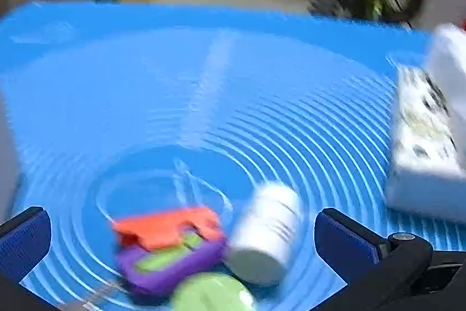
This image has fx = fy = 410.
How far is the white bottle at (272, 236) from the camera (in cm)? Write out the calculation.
Physical size ~ 3.6 cm
Endpoints: (240, 220), (293, 248)
Size in pixels = sqrt((293 - 240)**2 + (248 - 220)**2) = 60 px
Distance from the camera = focal length * physical size / size in pixels = 410 * 3.6 / 60 = 24.6 cm
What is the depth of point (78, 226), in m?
0.289
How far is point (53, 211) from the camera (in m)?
0.299
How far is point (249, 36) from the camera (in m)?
0.495
